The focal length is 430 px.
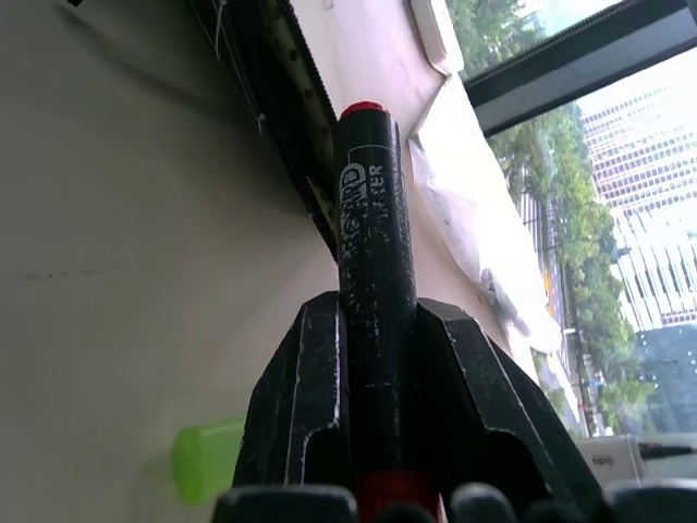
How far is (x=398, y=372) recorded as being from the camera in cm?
7.7

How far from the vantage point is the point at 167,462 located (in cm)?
14.0

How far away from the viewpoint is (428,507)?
6.8 centimetres

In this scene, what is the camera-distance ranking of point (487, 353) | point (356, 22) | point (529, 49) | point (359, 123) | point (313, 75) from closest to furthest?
point (487, 353) → point (359, 123) → point (313, 75) → point (356, 22) → point (529, 49)

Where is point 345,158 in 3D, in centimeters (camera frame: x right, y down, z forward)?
(0.1, -2.6, 11.0)

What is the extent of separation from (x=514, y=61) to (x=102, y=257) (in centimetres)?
95.9

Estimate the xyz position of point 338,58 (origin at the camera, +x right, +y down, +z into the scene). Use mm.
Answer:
(-4, -160, 336)

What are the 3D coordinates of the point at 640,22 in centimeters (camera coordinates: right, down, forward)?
(54.0, -43.5, 77.2)

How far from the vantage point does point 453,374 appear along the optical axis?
0.067 m

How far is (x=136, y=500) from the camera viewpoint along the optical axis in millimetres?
130

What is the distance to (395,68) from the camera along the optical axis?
445mm

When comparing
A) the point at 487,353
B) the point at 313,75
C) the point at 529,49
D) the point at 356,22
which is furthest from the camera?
the point at 529,49

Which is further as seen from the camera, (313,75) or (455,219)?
(455,219)

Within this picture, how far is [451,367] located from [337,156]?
0.218 ft

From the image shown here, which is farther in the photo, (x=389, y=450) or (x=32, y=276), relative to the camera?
(x=32, y=276)

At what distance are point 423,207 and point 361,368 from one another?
34.8 cm

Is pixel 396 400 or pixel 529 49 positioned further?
pixel 529 49

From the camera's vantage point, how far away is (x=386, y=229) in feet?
0.318

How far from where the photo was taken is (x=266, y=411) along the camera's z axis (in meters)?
0.060

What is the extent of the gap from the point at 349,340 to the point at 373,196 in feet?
0.119

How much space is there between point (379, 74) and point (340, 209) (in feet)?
1.108

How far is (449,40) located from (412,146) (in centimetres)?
26.7

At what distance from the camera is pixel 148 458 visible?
13.7 cm
